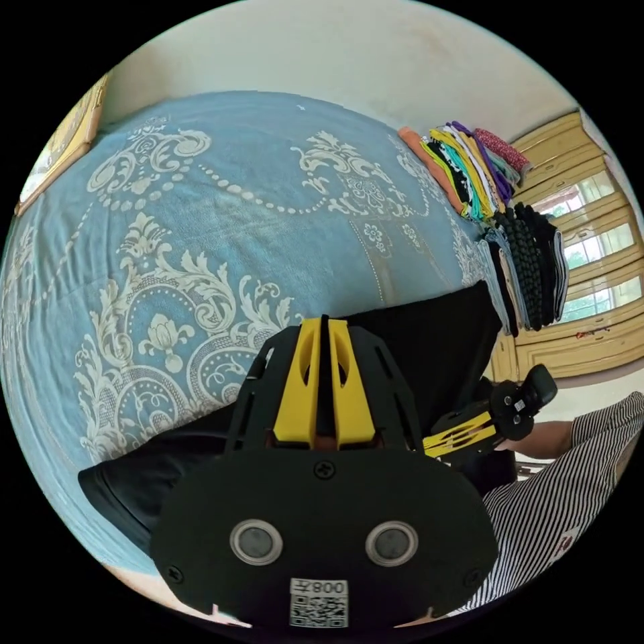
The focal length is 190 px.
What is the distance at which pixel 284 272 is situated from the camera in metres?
0.207

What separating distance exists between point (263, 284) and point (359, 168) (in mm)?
344

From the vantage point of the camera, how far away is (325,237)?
0.787ft

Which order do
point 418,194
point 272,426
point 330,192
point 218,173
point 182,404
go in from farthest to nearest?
1. point 418,194
2. point 330,192
3. point 218,173
4. point 182,404
5. point 272,426

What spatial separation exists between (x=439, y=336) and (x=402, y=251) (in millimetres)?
167

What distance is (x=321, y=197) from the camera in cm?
25.0

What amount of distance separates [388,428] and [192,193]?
305mm

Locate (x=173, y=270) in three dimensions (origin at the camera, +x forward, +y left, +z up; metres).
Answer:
(0.153, 0.160, 0.061)

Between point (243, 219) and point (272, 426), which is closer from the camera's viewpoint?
point (272, 426)

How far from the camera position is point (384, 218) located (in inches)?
12.03

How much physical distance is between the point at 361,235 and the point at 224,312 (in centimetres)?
22.6

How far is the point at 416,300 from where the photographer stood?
0.299m

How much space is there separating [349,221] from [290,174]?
122 millimetres

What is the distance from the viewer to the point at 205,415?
0.486ft

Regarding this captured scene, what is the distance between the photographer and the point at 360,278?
0.833 ft

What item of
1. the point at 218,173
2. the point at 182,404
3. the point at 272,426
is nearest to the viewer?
the point at 272,426

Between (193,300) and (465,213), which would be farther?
(465,213)

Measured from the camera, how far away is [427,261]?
340 millimetres

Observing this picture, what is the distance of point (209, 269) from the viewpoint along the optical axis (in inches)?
6.75

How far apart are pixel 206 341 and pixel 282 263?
11.9cm

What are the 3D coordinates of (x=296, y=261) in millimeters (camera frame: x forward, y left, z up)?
(216, 36, 81)

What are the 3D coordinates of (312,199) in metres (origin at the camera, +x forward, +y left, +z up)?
(0.243, 0.019, 0.193)
